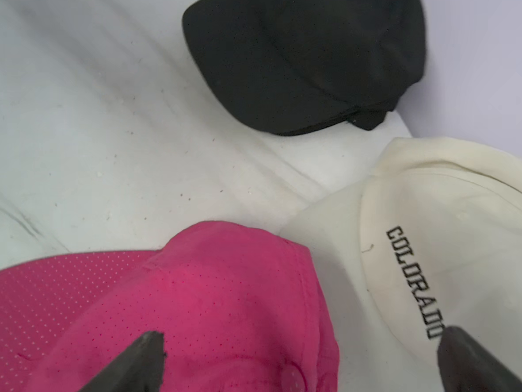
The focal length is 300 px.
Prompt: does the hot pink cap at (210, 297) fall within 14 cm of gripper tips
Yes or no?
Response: Yes

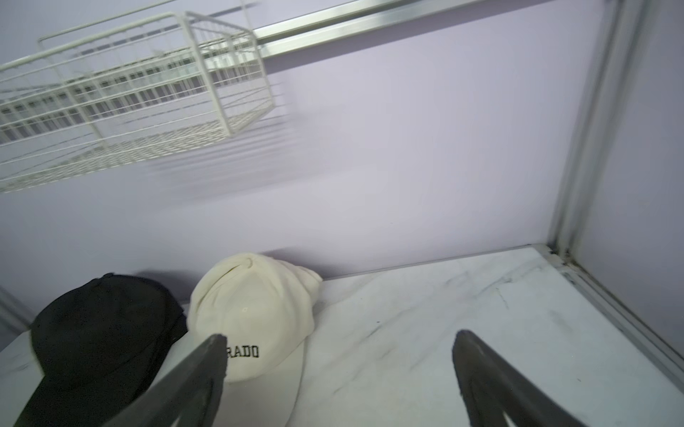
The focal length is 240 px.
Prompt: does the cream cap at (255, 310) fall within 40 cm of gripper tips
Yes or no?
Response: Yes

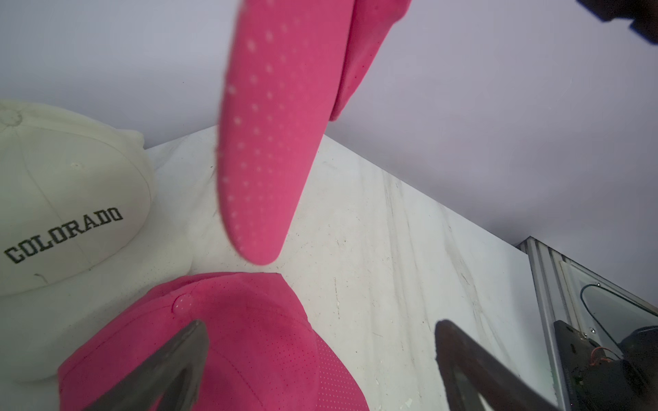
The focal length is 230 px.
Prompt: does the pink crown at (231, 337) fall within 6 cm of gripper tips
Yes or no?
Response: No

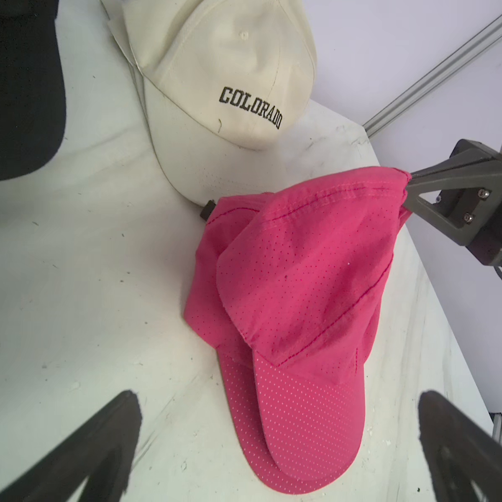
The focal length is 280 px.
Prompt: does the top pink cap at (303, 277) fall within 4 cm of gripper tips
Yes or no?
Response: No

